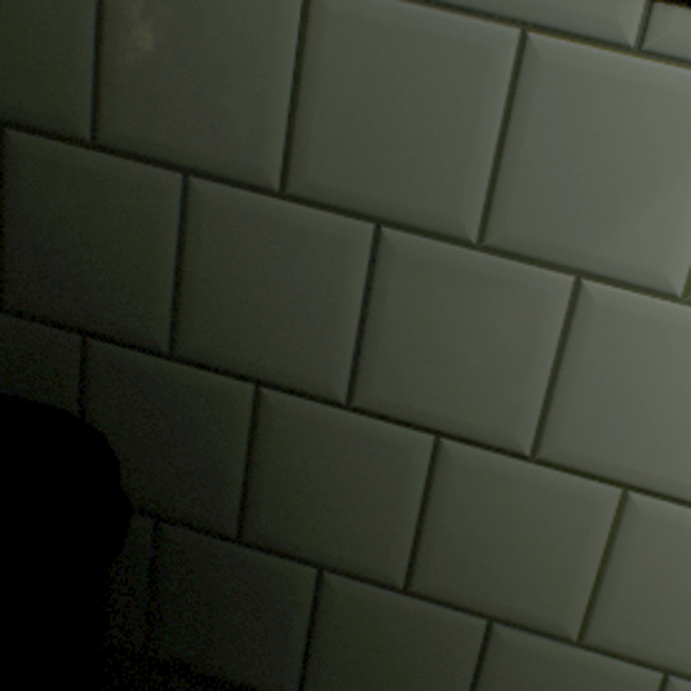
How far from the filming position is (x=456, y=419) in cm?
102

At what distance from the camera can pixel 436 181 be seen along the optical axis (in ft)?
3.09

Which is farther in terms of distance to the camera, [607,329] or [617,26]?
[607,329]

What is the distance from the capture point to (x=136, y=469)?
48.2 inches

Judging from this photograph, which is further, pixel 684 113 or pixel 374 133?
pixel 374 133

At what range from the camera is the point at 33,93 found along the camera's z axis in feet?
3.63

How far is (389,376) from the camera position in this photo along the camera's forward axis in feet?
3.40

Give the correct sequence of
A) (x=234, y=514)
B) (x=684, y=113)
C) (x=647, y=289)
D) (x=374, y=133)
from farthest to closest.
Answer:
(x=234, y=514) > (x=374, y=133) > (x=647, y=289) > (x=684, y=113)

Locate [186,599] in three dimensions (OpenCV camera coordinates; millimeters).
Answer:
(-221, 379, 1263)

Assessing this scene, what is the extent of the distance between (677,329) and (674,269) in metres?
0.07

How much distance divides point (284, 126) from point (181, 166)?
5.8 inches

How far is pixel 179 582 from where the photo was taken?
4.13 ft

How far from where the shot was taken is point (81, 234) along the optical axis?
114cm

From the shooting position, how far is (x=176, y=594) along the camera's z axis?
1267 mm

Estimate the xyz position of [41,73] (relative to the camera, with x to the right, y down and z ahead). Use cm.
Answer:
(-35, -33, 109)

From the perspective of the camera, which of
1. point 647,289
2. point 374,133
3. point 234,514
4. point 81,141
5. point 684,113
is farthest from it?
point 234,514

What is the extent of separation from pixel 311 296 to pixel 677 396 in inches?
18.6

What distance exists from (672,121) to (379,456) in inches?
22.0

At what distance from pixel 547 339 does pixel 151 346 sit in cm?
53

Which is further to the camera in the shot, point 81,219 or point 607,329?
point 81,219

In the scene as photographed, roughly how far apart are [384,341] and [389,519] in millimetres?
252

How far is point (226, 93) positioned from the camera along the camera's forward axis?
1011 millimetres

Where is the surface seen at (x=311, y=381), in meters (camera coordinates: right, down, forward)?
(-0.03, 0.05, 1.08)
